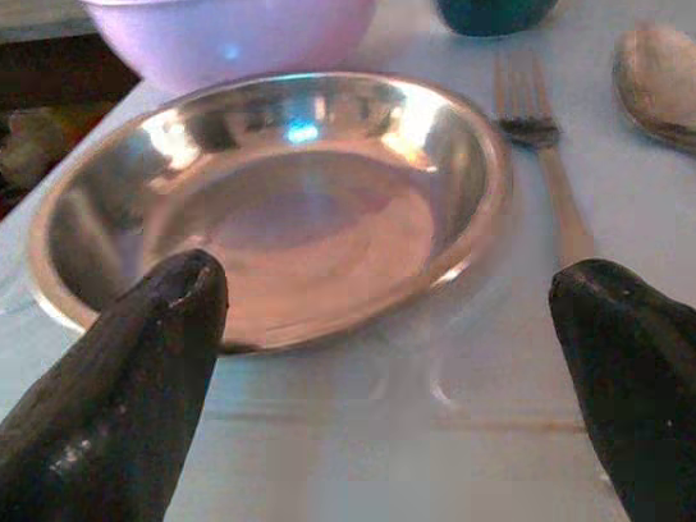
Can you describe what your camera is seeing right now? Two dark gripper fingers reach over a pale surface with a shiny round metal dish, some cutlery, a light purple container and part of a dark green object.
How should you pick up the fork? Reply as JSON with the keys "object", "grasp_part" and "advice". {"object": "fork", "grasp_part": "handle", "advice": "Close the fingers across the narrow handle, keep clear of the tines and lift gently."}
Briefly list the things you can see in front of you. Metal dish, fork, spoon, purple bowl, dark green object
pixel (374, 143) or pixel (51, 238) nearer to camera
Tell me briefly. Pixel (51, 238).
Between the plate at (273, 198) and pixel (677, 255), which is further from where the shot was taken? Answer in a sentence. It's the plate at (273, 198).
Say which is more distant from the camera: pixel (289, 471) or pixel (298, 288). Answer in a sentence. Pixel (298, 288) is the farther one.
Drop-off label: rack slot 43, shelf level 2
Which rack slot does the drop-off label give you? The label gives rack slot 43.
